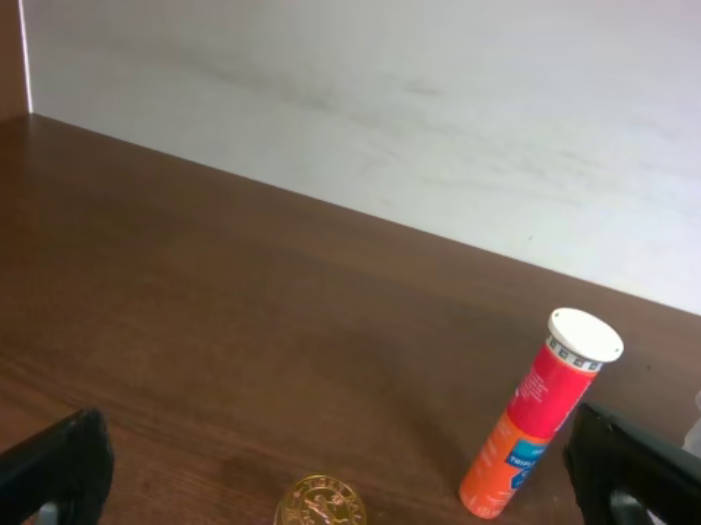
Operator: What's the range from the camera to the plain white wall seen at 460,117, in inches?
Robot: 21.9 inches
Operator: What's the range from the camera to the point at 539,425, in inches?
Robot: 9.0 inches
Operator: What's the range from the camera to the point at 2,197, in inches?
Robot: 18.2 inches
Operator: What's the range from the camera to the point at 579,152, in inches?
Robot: 21.6 inches
